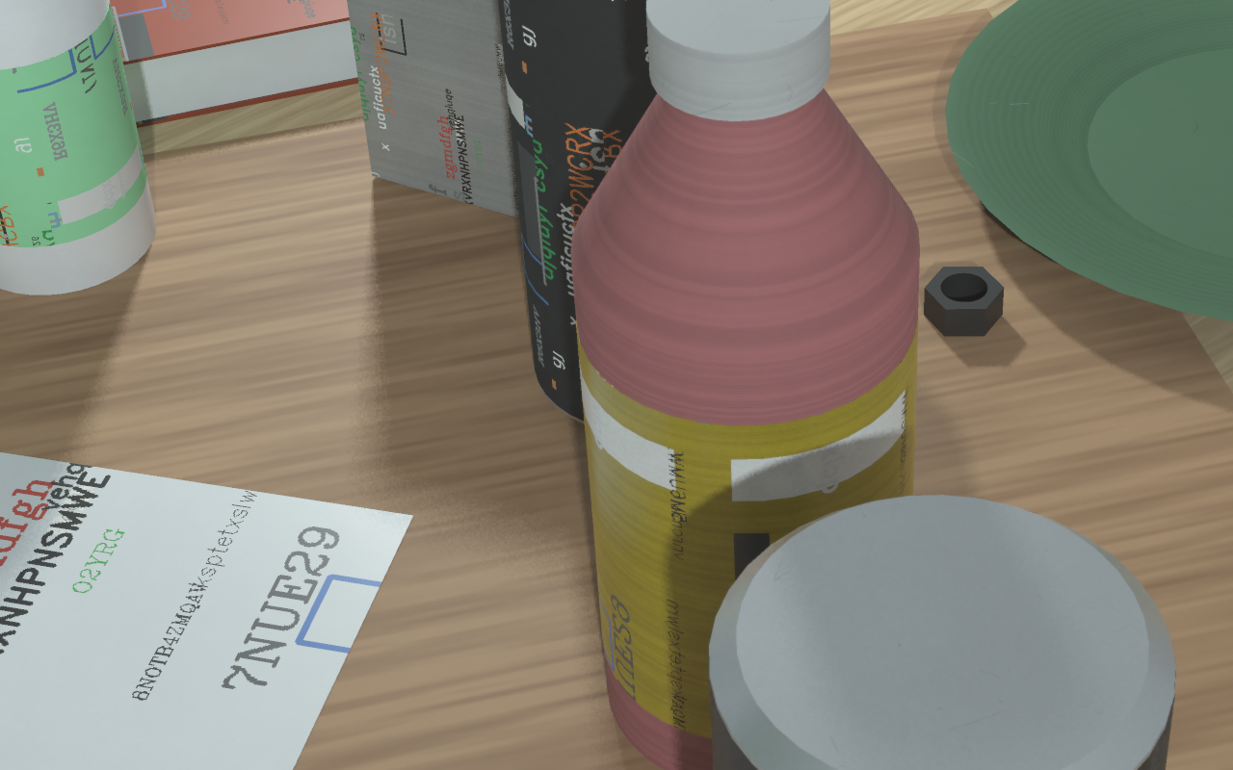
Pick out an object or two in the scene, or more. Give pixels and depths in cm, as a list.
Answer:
- bottle (732, 342): 42.8 cm

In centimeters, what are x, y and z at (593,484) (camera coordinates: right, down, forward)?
(-0.4, 1.9, 47.8)

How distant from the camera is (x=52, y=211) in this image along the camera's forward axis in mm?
618

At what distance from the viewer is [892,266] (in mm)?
437

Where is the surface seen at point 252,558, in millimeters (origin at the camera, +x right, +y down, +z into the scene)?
(-79, 38, 559)

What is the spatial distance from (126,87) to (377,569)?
149mm

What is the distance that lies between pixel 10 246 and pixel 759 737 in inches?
12.93

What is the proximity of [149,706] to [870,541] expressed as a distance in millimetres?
204

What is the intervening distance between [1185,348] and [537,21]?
7.10 inches

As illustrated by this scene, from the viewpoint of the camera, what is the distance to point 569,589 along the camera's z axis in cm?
54.7

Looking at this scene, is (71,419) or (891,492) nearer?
(891,492)

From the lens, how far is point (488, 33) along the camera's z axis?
0.612 metres

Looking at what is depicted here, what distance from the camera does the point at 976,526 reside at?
0.380 metres

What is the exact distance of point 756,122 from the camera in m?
0.419

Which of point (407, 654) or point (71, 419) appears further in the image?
point (71, 419)

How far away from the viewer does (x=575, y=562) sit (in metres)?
0.553

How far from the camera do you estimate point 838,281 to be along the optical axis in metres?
0.429

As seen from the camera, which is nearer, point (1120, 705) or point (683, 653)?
point (1120, 705)
